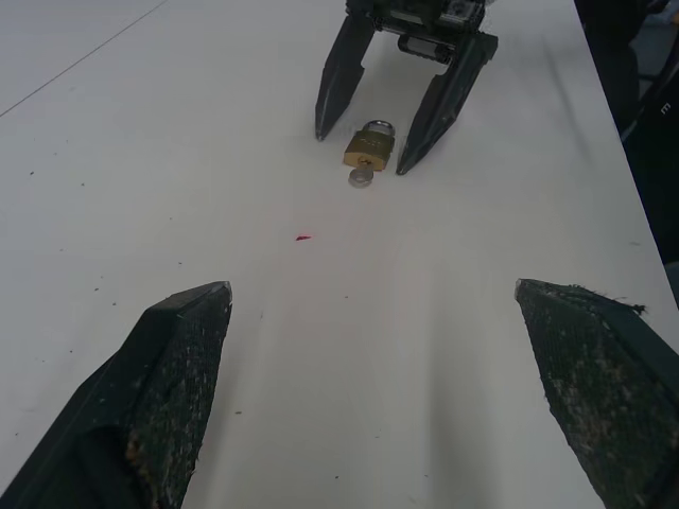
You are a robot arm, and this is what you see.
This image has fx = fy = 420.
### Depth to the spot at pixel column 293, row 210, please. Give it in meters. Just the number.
0.210

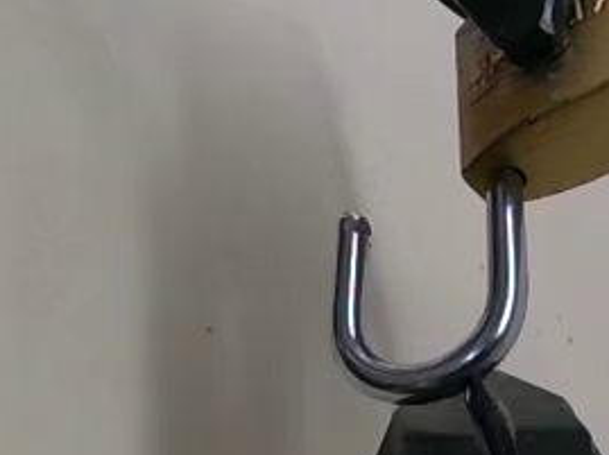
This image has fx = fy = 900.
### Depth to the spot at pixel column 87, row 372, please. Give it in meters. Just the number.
0.210

